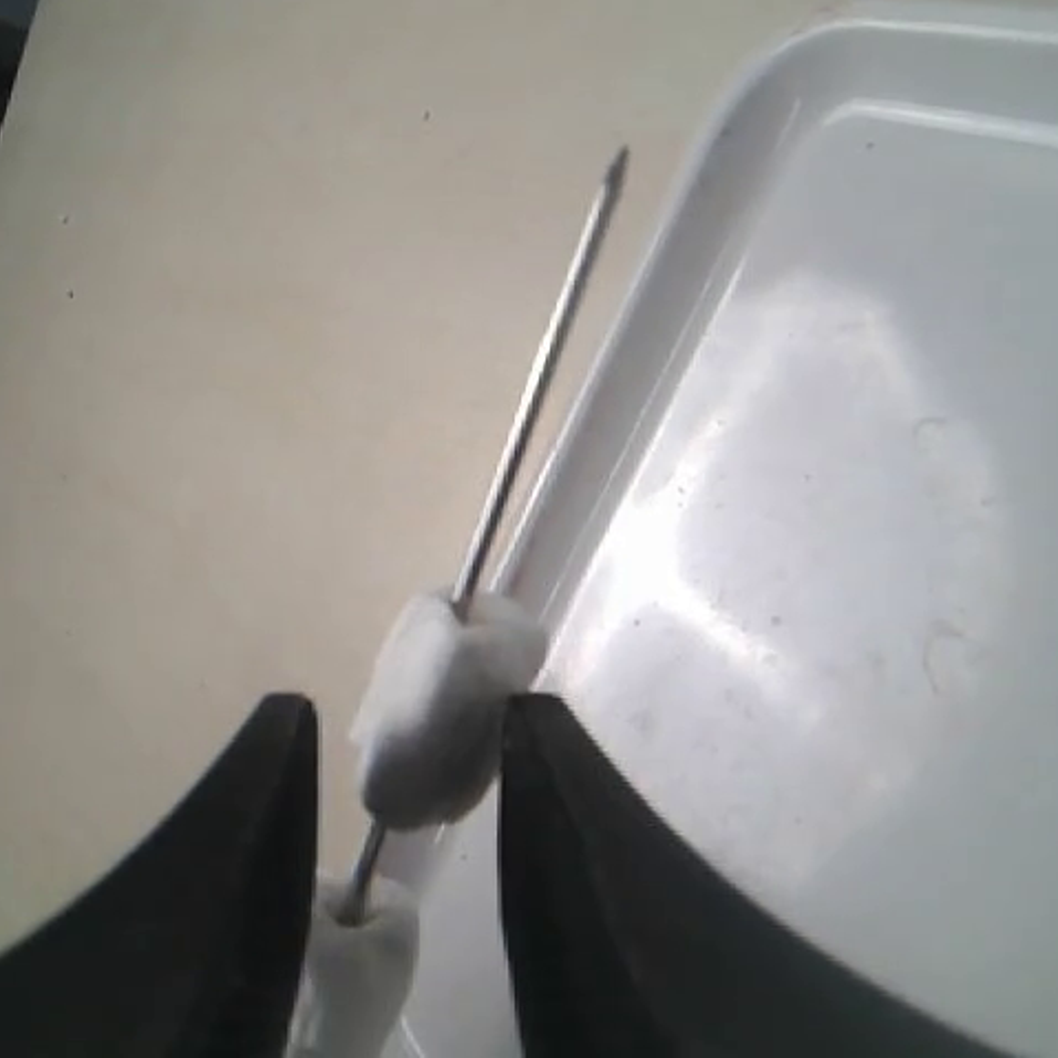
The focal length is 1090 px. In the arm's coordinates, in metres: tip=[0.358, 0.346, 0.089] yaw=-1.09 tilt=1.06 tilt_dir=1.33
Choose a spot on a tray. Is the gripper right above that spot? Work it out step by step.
Tray: at (820, 555)
Going straight down, the gripper lands at: (412, 770)
Offset right in the picture ≈ -0.011 m (as if seen from straight overhead; perspective puts the point's pixel right of the landing spot)
Offset up in the picture ≈ 0.039 m
Picture right, in the arm's axes = (cos(yaw), sin(yaw)) = (cos(-1.09), sin(-1.09)) = (0.462, -0.887)
Picture up, in the arm's axes = (-sin(yaw), cos(yaw)) = (0.887, 0.462)
Move = offset right × picture right + offset up × picture up = -0.011 × (0.462, -0.887) + 0.039 × (0.887, 0.462) = (0.030, 0.028) m
New position = tip + move = (0.358, 0.346) + (0.030, 0.028) = (0.388, 0.374) m
Length of the move = √(0.030² + 0.028²) = 0.041 m
Lined up (within 0.02 m)? 0.041 ≥ 0.02, so no
